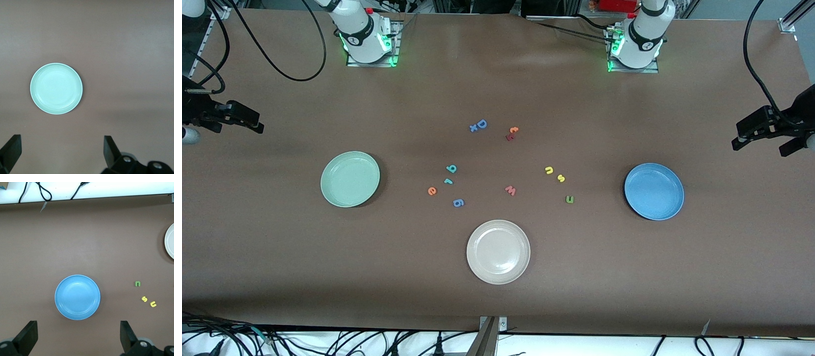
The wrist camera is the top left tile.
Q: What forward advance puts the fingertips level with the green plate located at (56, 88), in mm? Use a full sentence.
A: The forward distance from the fingertips along the gripper's axis to the green plate located at (56, 88) is 391 millimeters.
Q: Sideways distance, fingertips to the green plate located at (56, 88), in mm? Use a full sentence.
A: Taken left-right from the claw, the green plate located at (56, 88) is located 51 millimeters left.
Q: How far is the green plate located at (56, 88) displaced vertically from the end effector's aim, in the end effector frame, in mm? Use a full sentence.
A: In the eye-in-hand camera, the up/down gap between the gripper's aim and the green plate located at (56, 88) is 9 millimeters up.
